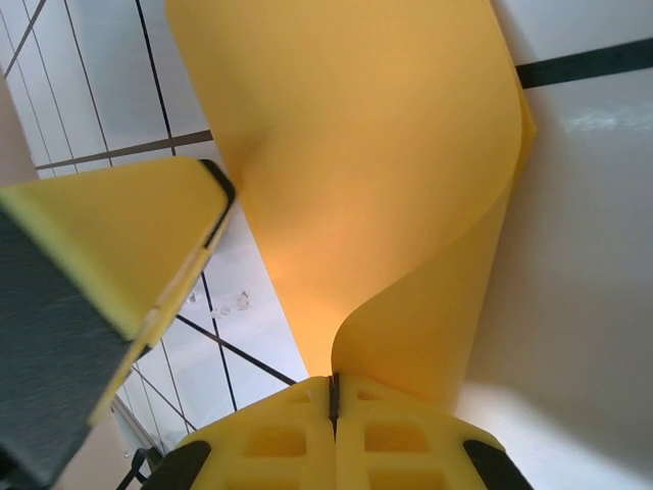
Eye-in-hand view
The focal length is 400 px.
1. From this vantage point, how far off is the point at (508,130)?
72 mm
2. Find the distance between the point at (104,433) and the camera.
620 mm
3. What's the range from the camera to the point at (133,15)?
171 mm
